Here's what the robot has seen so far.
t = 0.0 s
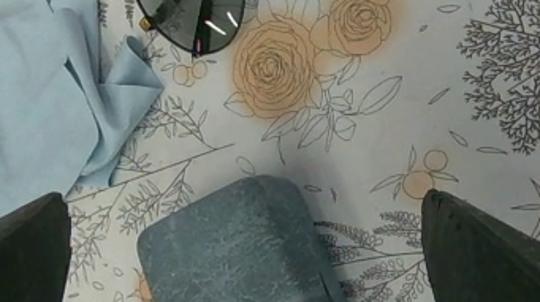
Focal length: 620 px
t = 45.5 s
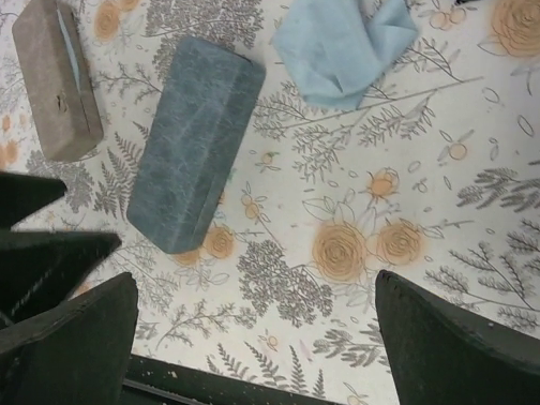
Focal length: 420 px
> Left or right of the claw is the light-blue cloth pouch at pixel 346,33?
That's right.
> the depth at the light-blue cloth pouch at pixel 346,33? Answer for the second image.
About 10.3 inches from the camera.
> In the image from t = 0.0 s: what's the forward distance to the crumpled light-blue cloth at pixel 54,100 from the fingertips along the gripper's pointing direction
The crumpled light-blue cloth at pixel 54,100 is 5.3 inches ahead.
